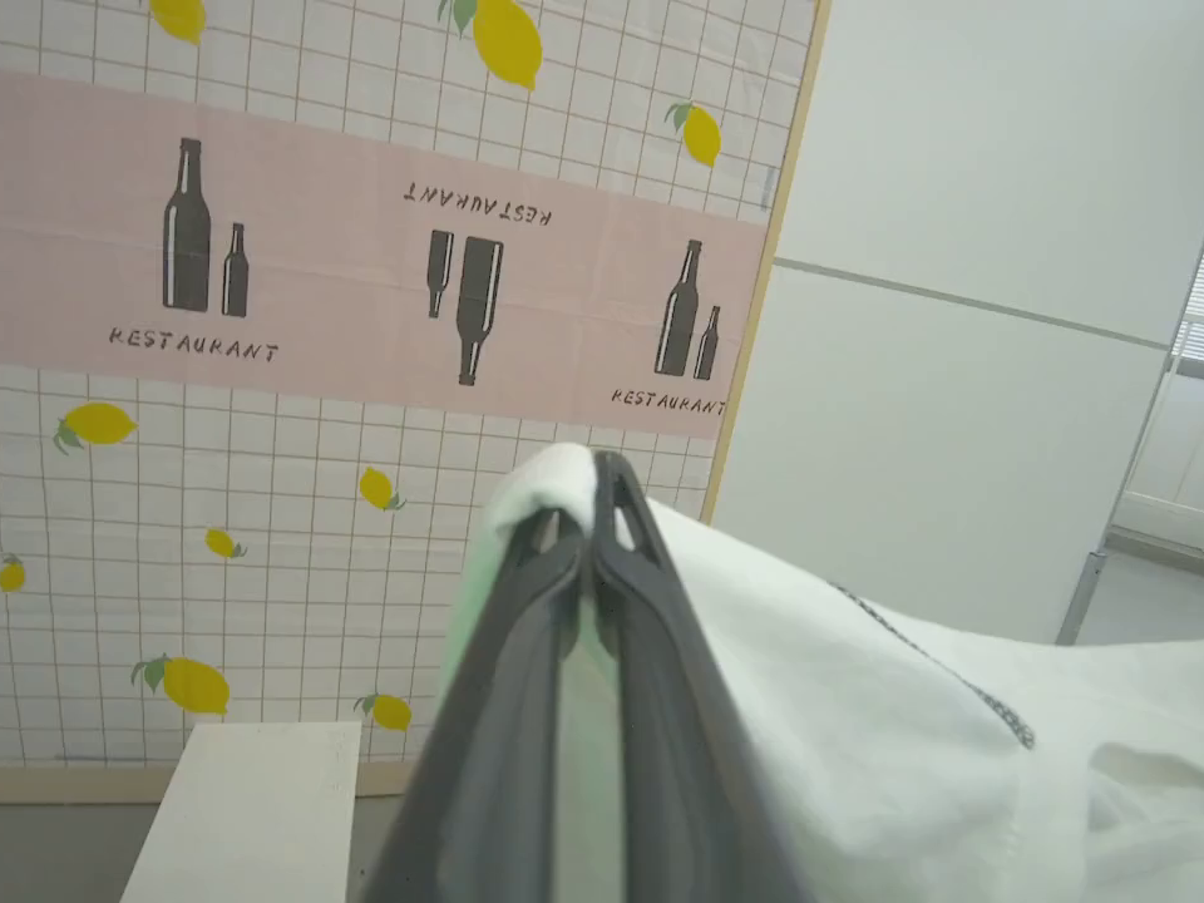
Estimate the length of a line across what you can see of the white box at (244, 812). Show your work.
Real size: about 21.5 cm
Edge pixels: (158, 812), (351, 812)
Size in the image = 351 - 158 = 193 px
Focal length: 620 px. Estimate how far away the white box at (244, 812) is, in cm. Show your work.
Depth = focal length * real size / size in the image = 620 * 21.5 / 193 = 69.1 cm
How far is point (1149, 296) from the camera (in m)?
1.16
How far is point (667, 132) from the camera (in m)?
0.76
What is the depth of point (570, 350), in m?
0.80
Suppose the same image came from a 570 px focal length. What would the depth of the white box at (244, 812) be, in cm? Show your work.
Depth = focal length * real size / size in the image = 570 * 21.5 / 193 = 63.5 cm
